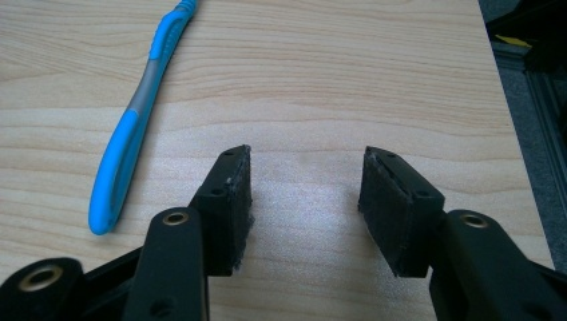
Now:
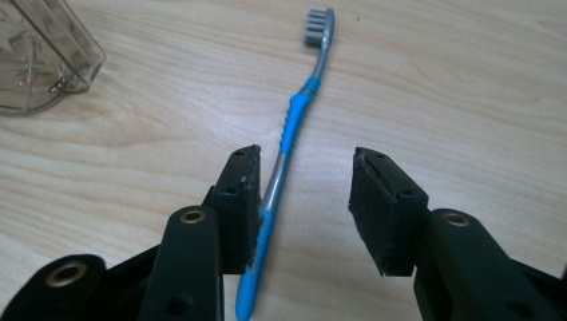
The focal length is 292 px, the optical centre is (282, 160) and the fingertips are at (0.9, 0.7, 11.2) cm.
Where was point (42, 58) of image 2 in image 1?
out of view
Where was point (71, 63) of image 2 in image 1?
out of view
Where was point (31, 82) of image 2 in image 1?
out of view
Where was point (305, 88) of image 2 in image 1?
[177, 7]
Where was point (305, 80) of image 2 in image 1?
[178, 2]
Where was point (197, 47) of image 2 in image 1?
out of view
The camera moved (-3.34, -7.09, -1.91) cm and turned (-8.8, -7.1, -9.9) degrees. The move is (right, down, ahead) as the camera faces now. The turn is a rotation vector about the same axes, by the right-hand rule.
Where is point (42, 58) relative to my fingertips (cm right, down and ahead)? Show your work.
In image 1: out of view, so can't triangulate
Estimated depth ~ 14.9 cm
Right of the camera ~ -12.4 cm
Down from the camera ~ -5.3 cm
Offset = (right, down, depth) - fingertips = (-12.4, -5.3, 14.9) - (0.9, 0.7, 11.2) = (-13.3, -6.0, 3.7) cm
Is that point where the fingertips would close? no
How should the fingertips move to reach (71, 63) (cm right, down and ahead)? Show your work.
In image 1: out of view, so can't triangulate
Estimated depth ~ 14.3 cm
Right of the camera ~ -10.5 cm
Down from the camera ~ -4.8 cm
Offset = (right, down, depth) - fingertips = (-10.5, -4.8, 14.3) - (0.9, 0.7, 11.2) = (-11.4, -5.5, 3.1) cm
Is that point where the fingertips would close? no
